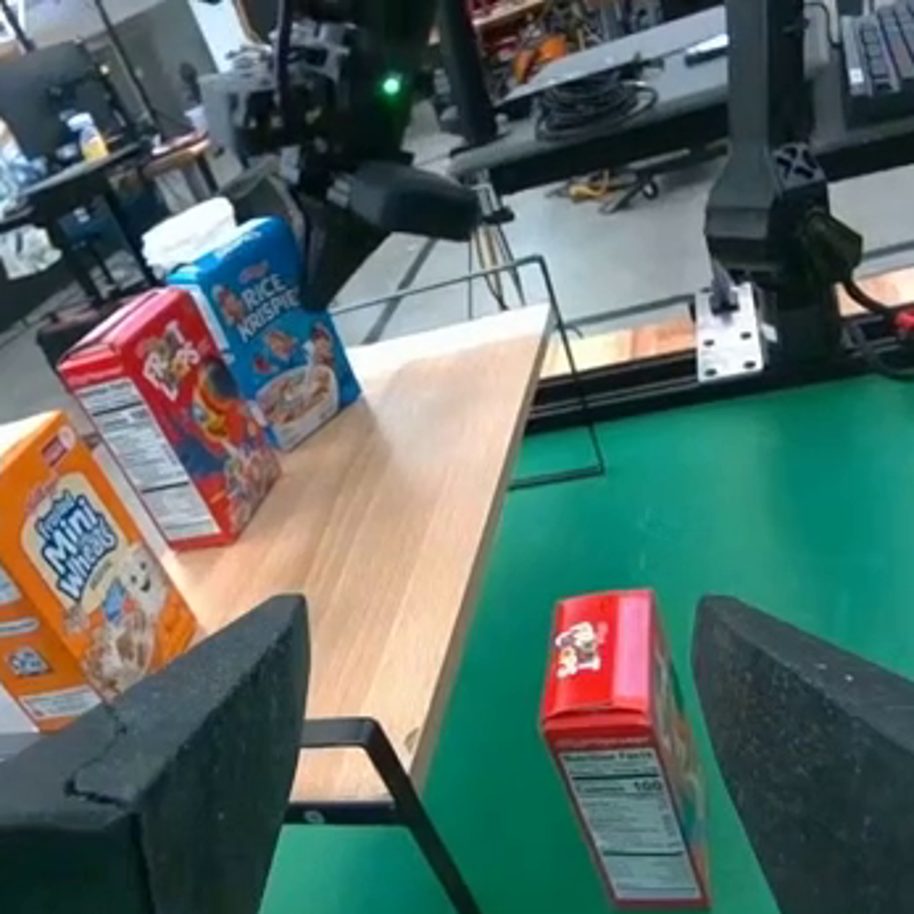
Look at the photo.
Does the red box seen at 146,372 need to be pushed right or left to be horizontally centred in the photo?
right
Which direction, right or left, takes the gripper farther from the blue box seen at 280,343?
right
